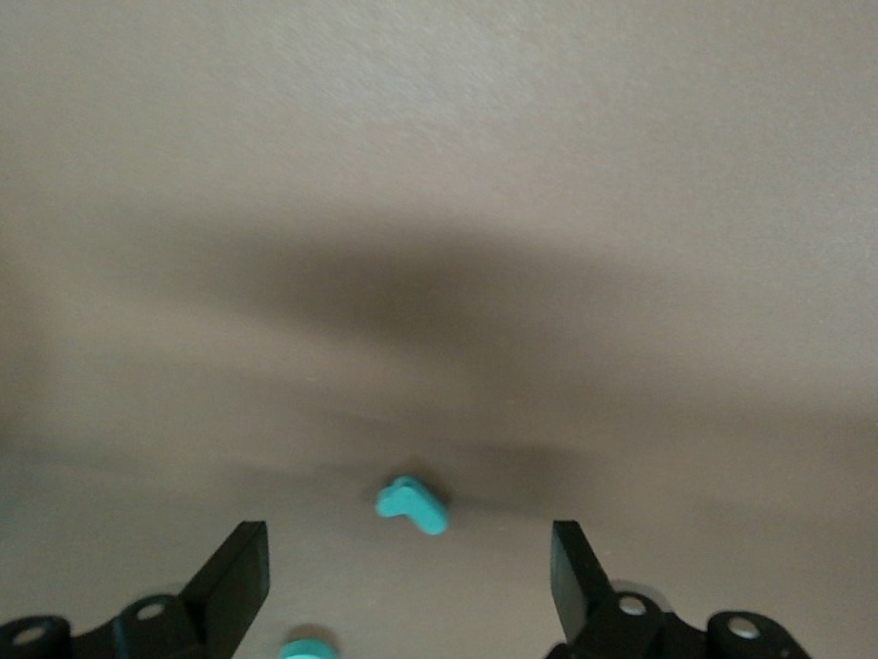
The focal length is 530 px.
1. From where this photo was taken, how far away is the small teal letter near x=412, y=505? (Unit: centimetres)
~19.9 centimetres
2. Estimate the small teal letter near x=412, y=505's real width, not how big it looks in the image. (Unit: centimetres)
~1.5 centimetres
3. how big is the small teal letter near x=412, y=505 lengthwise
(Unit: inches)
~1.1 inches
